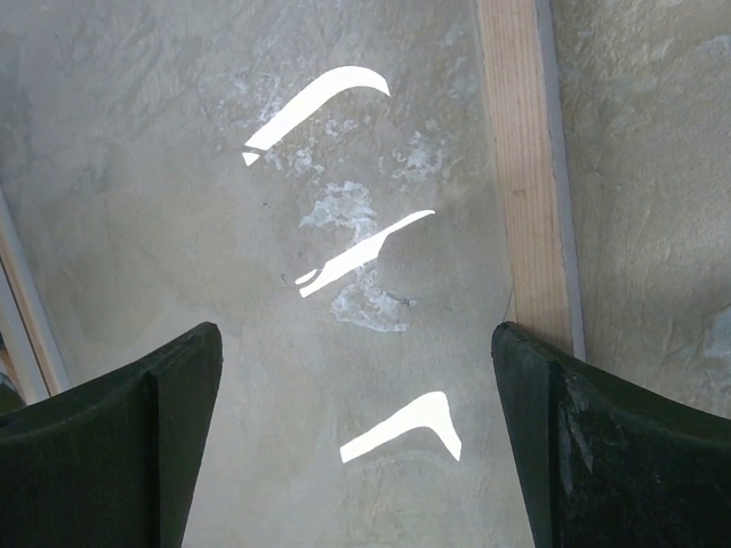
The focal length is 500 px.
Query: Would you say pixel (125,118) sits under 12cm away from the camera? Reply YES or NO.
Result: NO
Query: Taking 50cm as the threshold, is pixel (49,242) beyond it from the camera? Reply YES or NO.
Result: NO
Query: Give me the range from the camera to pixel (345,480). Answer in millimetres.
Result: 224mm
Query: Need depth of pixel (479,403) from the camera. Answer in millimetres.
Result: 180mm
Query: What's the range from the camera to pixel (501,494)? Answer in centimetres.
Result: 18.6cm
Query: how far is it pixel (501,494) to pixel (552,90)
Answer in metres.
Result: 0.143m
